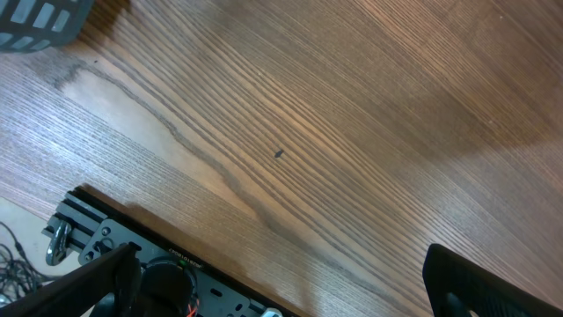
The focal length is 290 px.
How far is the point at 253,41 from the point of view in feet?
1.031

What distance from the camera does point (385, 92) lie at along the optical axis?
33.8 centimetres

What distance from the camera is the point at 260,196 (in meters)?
0.353

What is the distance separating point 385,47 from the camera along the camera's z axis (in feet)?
1.075

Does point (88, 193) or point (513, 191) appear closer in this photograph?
point (88, 193)

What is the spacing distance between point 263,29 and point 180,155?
0.560 feet

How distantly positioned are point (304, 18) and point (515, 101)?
284 mm

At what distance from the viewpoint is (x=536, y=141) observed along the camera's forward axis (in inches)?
14.52

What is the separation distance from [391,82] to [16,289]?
0.523 metres

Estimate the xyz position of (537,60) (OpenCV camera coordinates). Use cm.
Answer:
(31.2, -12.1, 34.6)

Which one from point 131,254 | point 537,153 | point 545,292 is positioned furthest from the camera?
point 545,292

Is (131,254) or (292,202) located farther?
(292,202)

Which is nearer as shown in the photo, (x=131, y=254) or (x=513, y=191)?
(x=131, y=254)

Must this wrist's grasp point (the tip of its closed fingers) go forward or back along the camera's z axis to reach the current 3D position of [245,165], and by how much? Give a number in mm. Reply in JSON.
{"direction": "forward", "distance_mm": 248}

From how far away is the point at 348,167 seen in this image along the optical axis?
0.354 m

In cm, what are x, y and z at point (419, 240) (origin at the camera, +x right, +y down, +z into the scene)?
(18.5, 11.0, 38.5)

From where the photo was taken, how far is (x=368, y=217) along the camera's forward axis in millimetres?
371

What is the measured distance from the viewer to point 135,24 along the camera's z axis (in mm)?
301

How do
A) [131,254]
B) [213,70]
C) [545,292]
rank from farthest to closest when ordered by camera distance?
[545,292]
[213,70]
[131,254]

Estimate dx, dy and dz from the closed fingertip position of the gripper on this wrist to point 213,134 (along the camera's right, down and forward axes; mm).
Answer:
(-79, -63, 237)

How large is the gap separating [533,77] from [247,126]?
0.358 m

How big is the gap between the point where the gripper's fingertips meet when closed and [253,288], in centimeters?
31.8

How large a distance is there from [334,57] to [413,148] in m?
0.150

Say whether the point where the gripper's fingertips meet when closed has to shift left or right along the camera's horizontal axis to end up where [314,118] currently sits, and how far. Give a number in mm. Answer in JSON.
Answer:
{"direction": "right", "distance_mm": 39}

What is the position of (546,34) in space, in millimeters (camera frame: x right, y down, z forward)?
(318, -150, 341)

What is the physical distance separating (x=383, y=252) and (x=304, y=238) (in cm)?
11.0

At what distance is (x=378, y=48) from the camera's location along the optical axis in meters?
0.327
